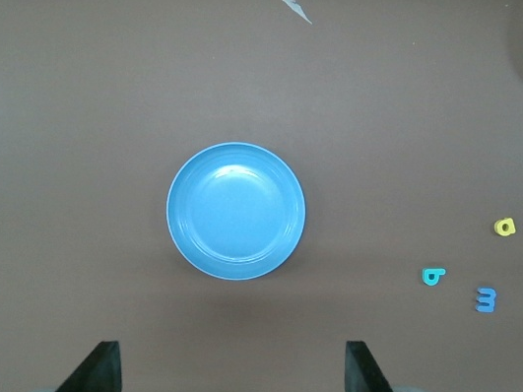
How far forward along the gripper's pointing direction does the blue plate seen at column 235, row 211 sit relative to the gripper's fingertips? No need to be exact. Approximately 400 millimeters.
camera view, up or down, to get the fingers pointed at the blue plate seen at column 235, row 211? Go up.
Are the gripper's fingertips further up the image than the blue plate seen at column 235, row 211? No.
